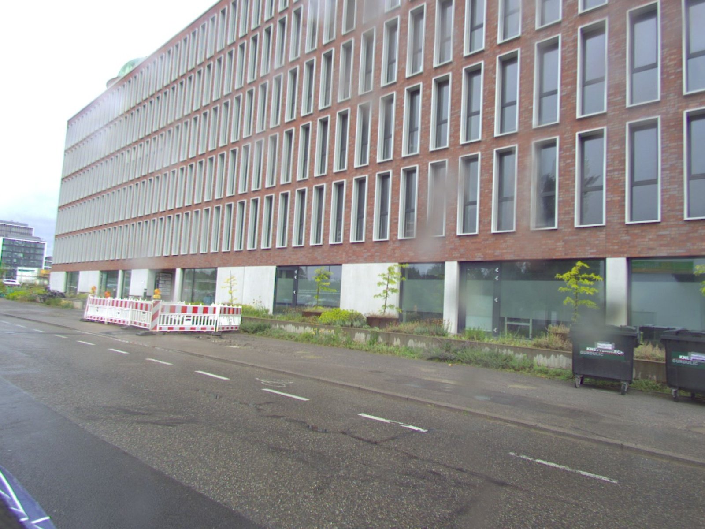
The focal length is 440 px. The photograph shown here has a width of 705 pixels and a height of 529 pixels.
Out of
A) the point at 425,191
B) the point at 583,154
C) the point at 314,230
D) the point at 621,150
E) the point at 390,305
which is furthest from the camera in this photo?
the point at 314,230

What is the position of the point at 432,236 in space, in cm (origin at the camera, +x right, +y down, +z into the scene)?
(310, -105, 1690)

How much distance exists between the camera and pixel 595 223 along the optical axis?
13099 mm

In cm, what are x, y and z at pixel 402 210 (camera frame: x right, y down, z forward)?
(207, -219, 1819)

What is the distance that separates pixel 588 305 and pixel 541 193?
3.81 metres

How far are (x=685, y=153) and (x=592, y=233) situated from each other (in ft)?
9.75

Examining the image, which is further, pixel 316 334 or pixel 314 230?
pixel 314 230

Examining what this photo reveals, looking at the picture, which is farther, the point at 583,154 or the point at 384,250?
the point at 384,250

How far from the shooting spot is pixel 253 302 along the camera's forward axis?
80.1 feet

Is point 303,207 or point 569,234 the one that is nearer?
point 569,234

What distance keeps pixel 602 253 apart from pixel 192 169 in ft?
88.9

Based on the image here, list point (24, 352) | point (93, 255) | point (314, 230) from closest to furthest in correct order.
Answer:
point (24, 352) → point (314, 230) → point (93, 255)

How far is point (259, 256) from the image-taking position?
24.5 m

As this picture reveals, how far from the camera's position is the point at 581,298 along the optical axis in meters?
11.6

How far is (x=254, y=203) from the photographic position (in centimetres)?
2563

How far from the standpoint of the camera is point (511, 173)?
18231 millimetres

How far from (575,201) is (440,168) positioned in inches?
236

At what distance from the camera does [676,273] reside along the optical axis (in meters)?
11.9

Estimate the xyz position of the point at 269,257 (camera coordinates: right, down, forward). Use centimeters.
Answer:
(-453, -38, 2384)

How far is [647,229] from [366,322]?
29.5 feet

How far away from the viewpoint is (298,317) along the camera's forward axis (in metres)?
18.8

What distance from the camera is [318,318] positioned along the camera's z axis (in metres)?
17.1

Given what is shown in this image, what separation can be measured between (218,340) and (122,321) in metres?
3.81
